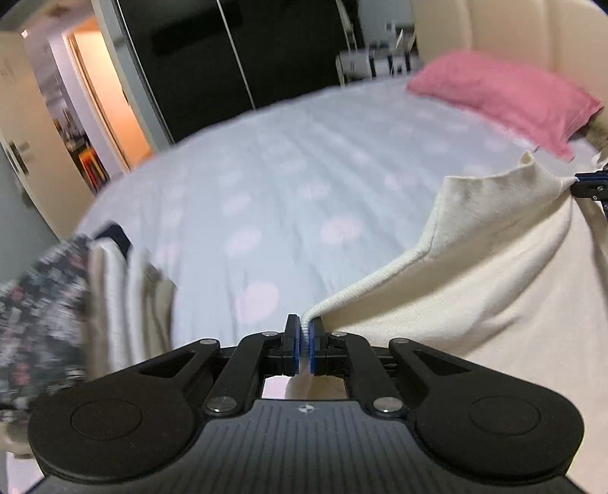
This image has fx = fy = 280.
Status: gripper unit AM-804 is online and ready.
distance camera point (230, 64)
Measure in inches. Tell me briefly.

The picture puts point (230, 64) at a depth of 68.6 inches.

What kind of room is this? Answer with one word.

Bedroom

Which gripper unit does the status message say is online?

The status message says gripper unit AM-804 is online.

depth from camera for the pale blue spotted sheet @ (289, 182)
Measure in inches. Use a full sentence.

The camera sees the pale blue spotted sheet @ (289, 182) at a depth of 24.6 inches.

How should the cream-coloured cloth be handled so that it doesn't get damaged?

Grip it gently by the edge and lift it slowly so the fabric doesn't stretch or snag.

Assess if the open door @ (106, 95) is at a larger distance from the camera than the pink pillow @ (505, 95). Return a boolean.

True

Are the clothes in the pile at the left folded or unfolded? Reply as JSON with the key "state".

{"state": "folded"}

